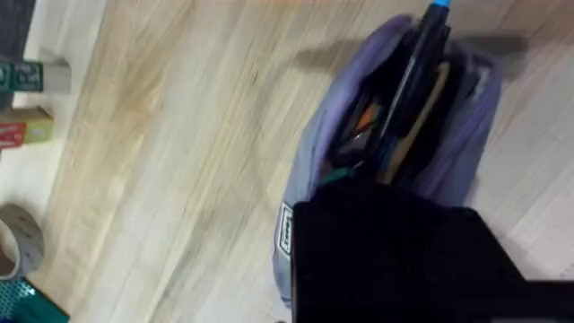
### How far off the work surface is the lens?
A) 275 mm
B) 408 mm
A

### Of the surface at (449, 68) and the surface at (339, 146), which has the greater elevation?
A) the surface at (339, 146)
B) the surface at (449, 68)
A

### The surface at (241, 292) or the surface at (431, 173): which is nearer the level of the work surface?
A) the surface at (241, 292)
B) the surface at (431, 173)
A

